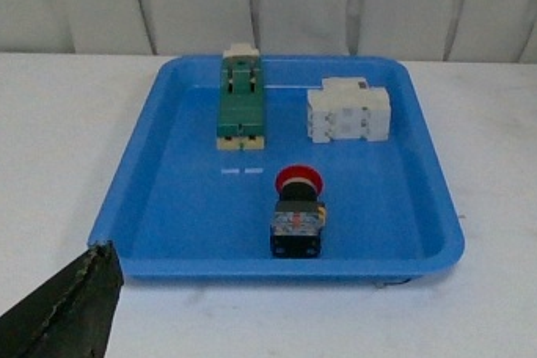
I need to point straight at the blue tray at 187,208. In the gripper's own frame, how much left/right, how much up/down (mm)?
Go 106 mm left and 249 mm down.
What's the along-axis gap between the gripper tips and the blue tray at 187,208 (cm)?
About 32.9 cm, forward only.
